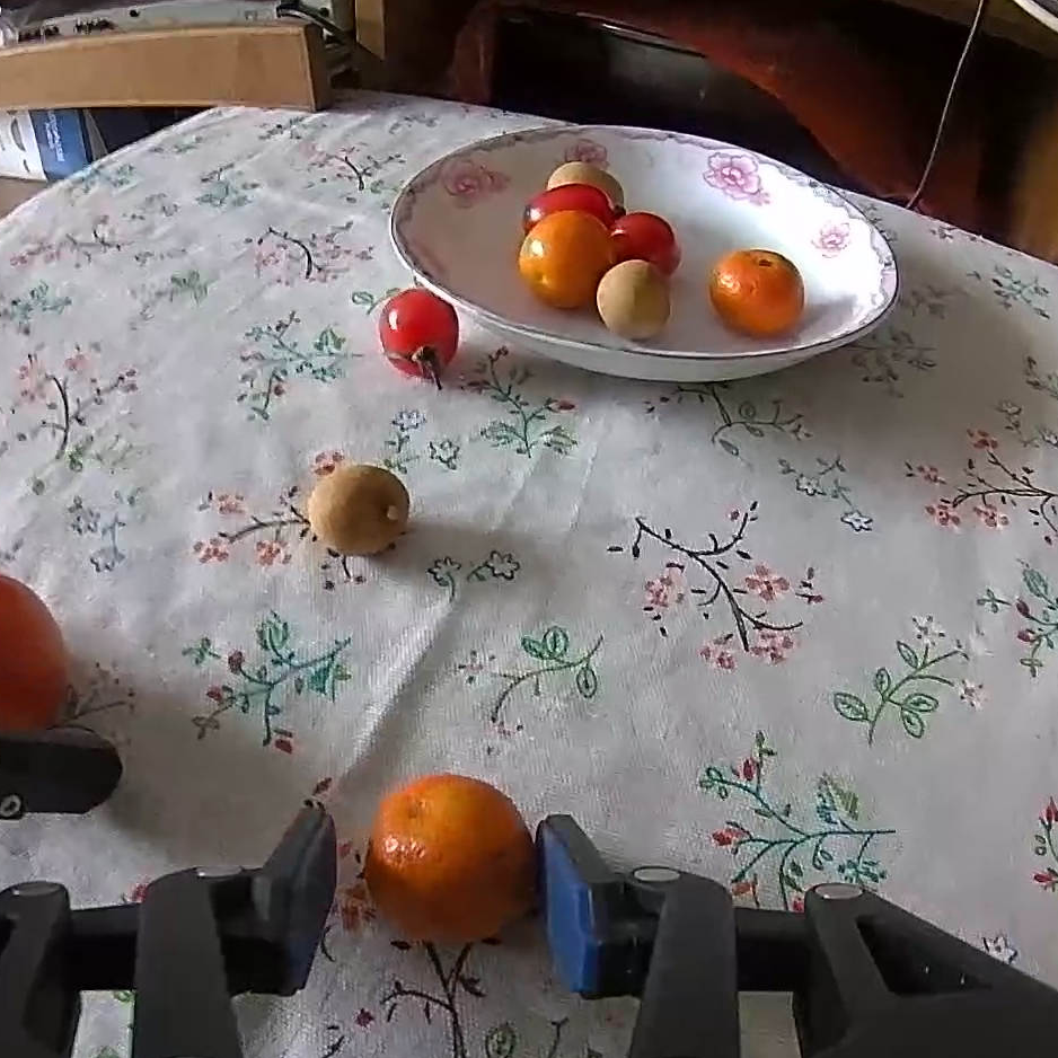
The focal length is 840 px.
If y coordinates were measured upward from the bottom edge of the photo, which of the small yellow-brown fruit @ x=359, y=509 or the orange @ x=447, y=865 would have the larger y?

The small yellow-brown fruit.

If the small yellow-brown fruit @ x=359, y=509 swapped spots with whatever lies at the centre of the frame, would the small yellow-brown fruit @ x=359, y=509 head left or right?

Right.

In a Cartesian frame with y pointing up over the image, would subtracting the y of the orange @ x=447, y=865 from the y of the small yellow-brown fruit @ x=359, y=509 give a positive or negative number?

Positive.

